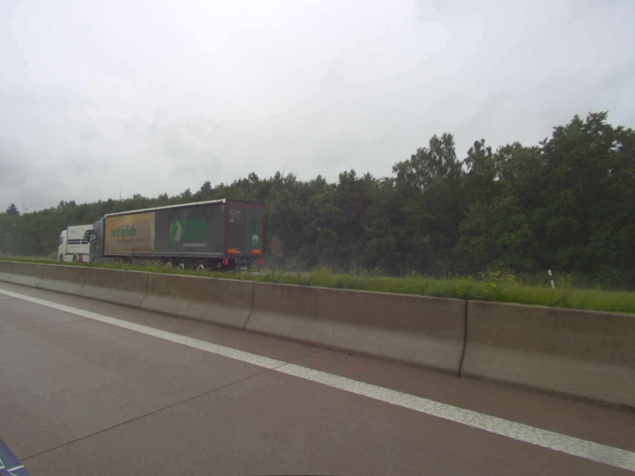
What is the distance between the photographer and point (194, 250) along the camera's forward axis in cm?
2074

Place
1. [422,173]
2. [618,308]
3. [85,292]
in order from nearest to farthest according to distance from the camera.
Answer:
[618,308], [85,292], [422,173]

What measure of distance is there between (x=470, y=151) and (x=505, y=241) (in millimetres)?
22276

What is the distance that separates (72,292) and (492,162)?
51725 millimetres

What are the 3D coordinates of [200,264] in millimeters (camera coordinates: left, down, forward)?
(6054, 1325, 20116)

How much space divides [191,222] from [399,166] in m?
42.0

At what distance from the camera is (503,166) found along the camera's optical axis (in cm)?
4981

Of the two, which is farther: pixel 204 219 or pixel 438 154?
pixel 438 154

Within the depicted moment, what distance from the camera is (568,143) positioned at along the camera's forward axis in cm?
4065

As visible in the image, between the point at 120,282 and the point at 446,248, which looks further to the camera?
the point at 446,248

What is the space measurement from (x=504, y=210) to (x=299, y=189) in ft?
100

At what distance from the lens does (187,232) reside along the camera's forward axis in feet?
69.9

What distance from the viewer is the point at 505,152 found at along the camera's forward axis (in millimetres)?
53946

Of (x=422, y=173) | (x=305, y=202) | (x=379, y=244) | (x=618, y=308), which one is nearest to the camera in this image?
(x=618, y=308)

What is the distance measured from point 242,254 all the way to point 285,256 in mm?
2197

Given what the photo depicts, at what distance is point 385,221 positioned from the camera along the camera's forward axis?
5462 cm

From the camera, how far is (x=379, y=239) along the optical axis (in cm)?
5155

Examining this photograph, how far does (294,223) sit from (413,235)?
35.7 meters

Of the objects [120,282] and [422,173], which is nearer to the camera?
[120,282]

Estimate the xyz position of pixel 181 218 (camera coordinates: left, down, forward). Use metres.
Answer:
(7.64, -1.08, 21.81)

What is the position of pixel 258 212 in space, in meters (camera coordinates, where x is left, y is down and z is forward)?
(2.72, -1.15, 18.04)

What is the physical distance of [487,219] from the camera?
1917 inches

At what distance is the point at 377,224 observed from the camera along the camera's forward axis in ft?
172
